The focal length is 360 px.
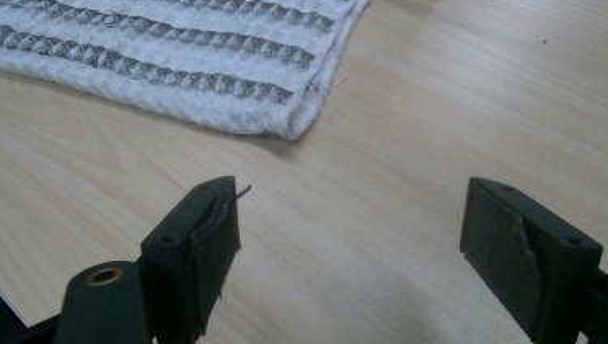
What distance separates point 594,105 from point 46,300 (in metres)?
0.261

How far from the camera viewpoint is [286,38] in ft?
0.667

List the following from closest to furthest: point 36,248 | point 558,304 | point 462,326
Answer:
1. point 558,304
2. point 462,326
3. point 36,248

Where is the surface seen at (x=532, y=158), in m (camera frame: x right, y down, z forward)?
(0.105, -0.006, 0.158)

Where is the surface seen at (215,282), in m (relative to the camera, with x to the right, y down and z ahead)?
(-0.020, 0.025, 0.080)

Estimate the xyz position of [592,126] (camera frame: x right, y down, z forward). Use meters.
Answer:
(0.140, -0.022, 0.166)

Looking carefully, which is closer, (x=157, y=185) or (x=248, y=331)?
(x=248, y=331)

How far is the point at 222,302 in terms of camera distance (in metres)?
0.132

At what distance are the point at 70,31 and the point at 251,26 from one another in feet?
0.353

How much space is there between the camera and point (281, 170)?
16.3 cm

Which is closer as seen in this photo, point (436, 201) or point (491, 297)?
point (491, 297)

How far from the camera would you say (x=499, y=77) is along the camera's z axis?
0.614 ft

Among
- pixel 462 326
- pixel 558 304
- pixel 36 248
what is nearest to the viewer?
pixel 558 304

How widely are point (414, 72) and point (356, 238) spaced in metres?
0.104

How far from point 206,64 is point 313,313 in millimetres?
140

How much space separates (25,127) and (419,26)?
225mm

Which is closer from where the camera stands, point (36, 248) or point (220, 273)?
point (220, 273)

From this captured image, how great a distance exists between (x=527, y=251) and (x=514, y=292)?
1.1 cm

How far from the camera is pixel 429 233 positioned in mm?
142

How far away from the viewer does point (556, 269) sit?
64mm

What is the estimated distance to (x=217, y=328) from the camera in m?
0.128

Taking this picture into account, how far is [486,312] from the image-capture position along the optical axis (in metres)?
0.124

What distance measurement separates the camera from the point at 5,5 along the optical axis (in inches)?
9.17
